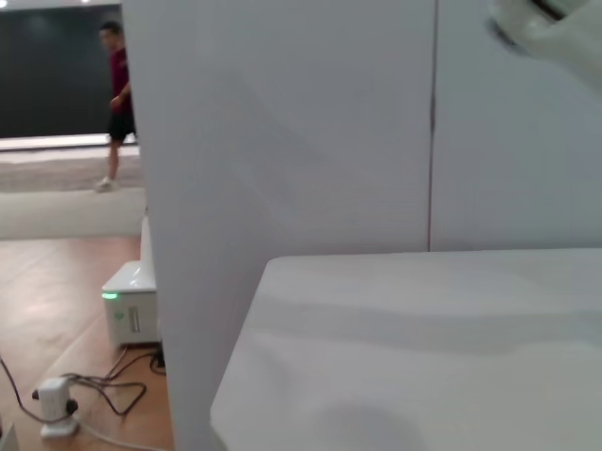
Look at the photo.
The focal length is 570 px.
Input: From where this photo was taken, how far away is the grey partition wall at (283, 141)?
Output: 74.2 cm.
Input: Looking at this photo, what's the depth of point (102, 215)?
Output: 445.6 cm.
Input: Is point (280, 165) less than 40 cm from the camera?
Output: No.
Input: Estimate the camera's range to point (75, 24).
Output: 534.7 cm.
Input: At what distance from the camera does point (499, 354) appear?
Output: 49.7 cm.
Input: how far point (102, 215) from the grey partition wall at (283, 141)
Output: 402.9 cm.
